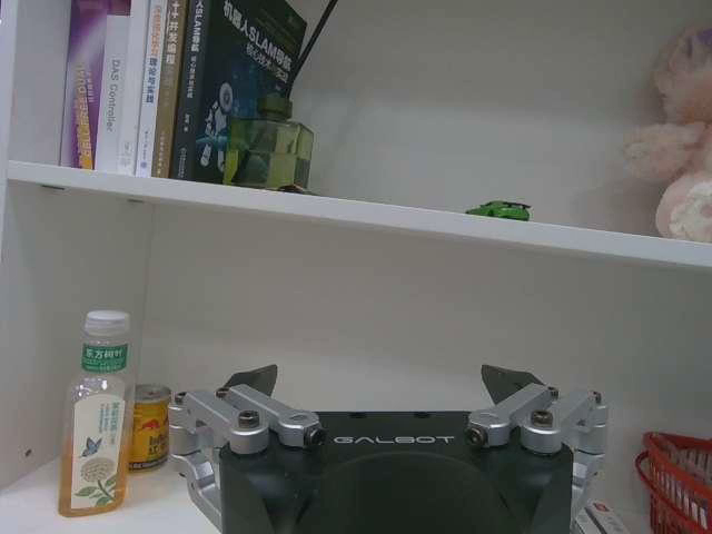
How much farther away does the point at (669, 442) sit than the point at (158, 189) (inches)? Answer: Approximately 6.1 in.
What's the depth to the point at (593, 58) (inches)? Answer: The point at (593, 58) sits about 22.0 in away.
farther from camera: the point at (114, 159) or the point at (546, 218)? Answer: I think the point at (546, 218).
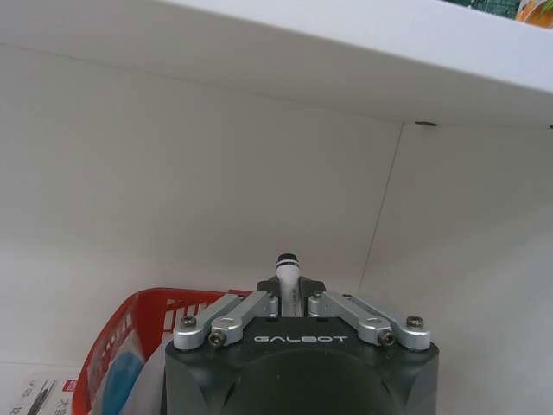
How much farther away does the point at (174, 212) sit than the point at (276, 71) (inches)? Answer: Approximately 6.9 in.
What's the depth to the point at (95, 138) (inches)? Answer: The point at (95, 138) sits about 12.5 in away.
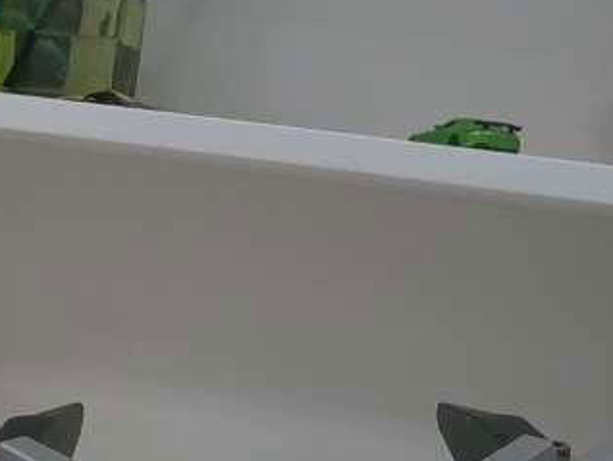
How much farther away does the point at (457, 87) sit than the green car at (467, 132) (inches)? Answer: Approximately 6.6 in.
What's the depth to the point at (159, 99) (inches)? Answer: The point at (159, 99) sits about 24.1 in away.
